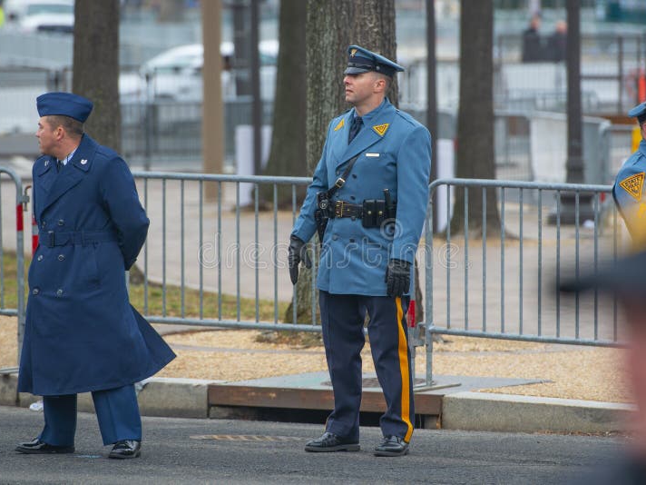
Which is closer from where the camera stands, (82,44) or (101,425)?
(101,425)

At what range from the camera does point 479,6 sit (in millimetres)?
28367

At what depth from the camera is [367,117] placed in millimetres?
11999

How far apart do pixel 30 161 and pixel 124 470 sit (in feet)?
117

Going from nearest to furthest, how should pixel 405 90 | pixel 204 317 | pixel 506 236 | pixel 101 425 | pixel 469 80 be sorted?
pixel 101 425 → pixel 204 317 → pixel 506 236 → pixel 469 80 → pixel 405 90

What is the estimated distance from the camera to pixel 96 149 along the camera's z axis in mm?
11958

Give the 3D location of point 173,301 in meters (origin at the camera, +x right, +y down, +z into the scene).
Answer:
(-1.17, 0.47, 19.69)

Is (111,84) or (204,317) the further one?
(111,84)

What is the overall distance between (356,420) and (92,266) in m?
1.53

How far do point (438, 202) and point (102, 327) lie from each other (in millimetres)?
19149

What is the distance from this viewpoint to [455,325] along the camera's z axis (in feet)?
60.7

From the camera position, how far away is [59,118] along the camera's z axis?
11.8 m

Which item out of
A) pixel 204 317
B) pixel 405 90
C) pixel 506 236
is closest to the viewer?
pixel 204 317

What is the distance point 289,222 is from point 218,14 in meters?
9.05

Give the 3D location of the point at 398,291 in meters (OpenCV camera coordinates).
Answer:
(0.35, 0.23, 11.65)

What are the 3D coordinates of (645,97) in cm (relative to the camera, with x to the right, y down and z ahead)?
(563, -253, 4382)

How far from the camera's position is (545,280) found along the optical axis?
1.88 meters

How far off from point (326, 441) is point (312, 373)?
304 cm

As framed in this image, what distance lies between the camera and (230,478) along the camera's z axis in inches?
434

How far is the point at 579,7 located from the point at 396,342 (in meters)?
17.3

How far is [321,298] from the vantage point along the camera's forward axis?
1231cm

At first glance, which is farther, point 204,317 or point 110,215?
point 204,317

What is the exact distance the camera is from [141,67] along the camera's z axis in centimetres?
5790
